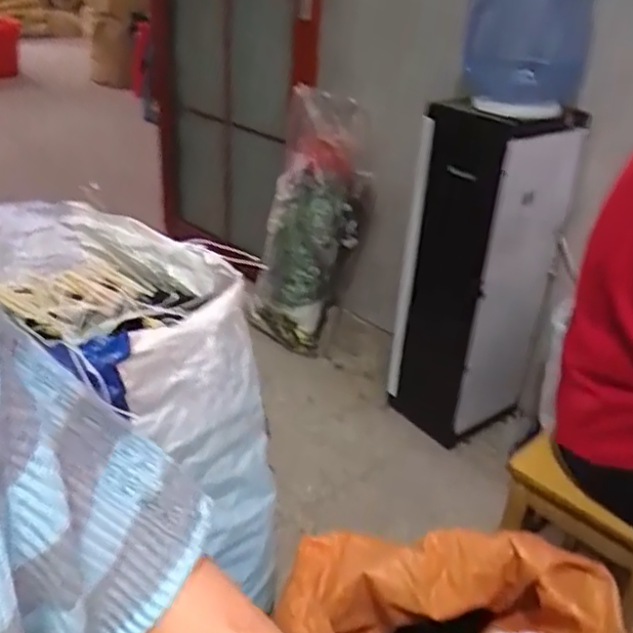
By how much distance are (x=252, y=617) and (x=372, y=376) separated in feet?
5.07

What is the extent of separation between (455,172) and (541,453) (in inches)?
27.07

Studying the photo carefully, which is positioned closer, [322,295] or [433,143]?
[433,143]

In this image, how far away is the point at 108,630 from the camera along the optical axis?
328 mm

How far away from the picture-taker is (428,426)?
1707 mm

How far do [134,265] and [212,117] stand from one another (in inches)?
57.09

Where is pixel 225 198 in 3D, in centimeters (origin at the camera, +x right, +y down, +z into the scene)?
(-28.5, -37.2, 210.7)

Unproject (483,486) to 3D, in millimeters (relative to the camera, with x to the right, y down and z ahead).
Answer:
(381, 386, 1526)

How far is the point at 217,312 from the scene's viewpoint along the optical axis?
610mm

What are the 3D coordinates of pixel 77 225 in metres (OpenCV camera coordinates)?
(-0.285, -0.108, 0.800)

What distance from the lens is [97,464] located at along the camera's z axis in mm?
312

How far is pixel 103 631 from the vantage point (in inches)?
12.90

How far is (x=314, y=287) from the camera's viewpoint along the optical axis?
73.79 inches

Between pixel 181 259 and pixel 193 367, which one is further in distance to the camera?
pixel 181 259

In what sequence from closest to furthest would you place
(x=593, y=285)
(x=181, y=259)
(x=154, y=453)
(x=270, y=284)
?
(x=154, y=453), (x=181, y=259), (x=593, y=285), (x=270, y=284)

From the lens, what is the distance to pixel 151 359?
0.54 metres

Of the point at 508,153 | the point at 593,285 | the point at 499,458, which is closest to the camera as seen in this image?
the point at 593,285

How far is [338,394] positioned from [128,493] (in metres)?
1.50

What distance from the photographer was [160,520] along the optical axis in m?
0.34

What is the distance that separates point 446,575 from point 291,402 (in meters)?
0.98

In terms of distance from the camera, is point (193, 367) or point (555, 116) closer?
point (193, 367)

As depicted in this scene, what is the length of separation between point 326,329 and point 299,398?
211 millimetres

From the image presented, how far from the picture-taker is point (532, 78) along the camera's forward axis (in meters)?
1.23
